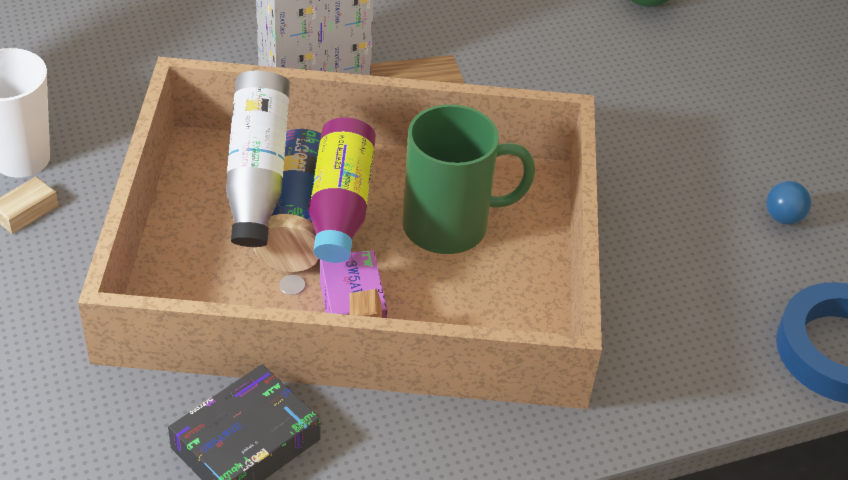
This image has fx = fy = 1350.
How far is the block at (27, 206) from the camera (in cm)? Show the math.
Physical size ≈ 3.2 cm
Edge pixels: (16, 188), (35, 219)
Size in the image = √((35 - 16)² + (219 - 188)²) = 36 px
Depth = focal length × physical size / size in the image = 1350 × 3.2 / 36 = 120.0 cm
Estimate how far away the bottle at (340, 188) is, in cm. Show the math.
Physical size ≈ 12.6 cm
Edge pixels: (330, 262), (351, 118)
Size in the image = √((351 - 330)² + (262 - 118)²) = 146 px
Depth = focal length × physical size / size in the image = 1350 × 12.6 / 146 = 116.5 cm
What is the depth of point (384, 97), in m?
1.232
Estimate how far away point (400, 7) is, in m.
1.428
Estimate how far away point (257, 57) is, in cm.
135.7
